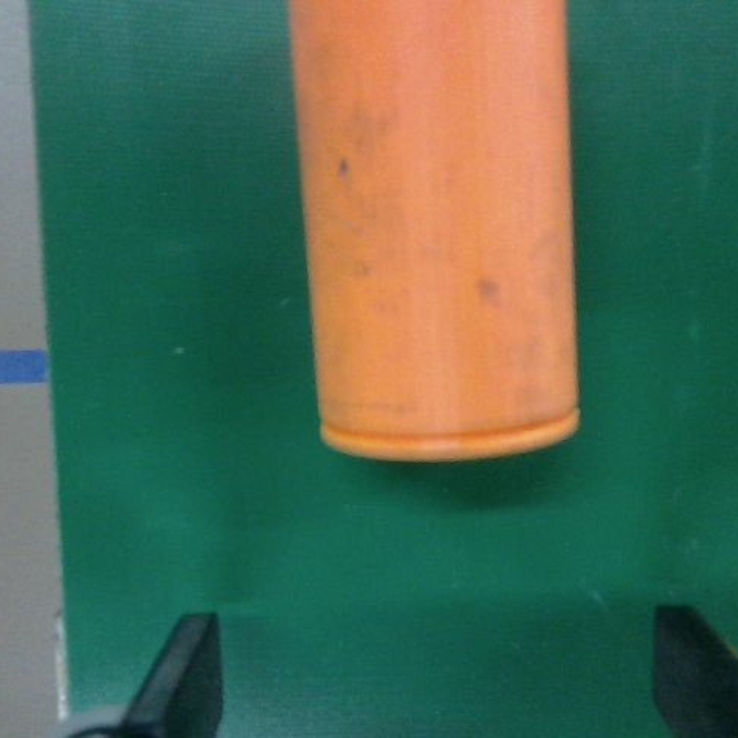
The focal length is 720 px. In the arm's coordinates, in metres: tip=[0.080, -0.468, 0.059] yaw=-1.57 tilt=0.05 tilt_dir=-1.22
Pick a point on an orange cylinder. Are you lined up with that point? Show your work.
Orange cylinder: pixel (432, 100)
Where the gripper would land: (432, 626)
Offset right in the picture ≈ -0.003 m
Offset up in the picture ≈ 0.103 m
Picture right, in the arm's axes = (cos(yaw), sin(yaw)) = (cos(-1.57), sin(-1.57)) = (0.001, -1.000)
Picture up, in the arm's axes = (-sin(yaw), cos(yaw)) = (1.000, 0.001)
Move = offset right · picture right + offset up · picture up = -0.003 · (0.001, -1.000) + 0.103 · (1.000, 0.001) = (0.103, 0.003) m
New position = tip + move = (0.080, -0.468) + (0.103, 0.003) = (0.183, -0.465) m
Distance to move = √(0.103² + 0.003²) = 0.103 m
Lined up (within 0.02 m)? 0.103 ≥ 0.02, so no
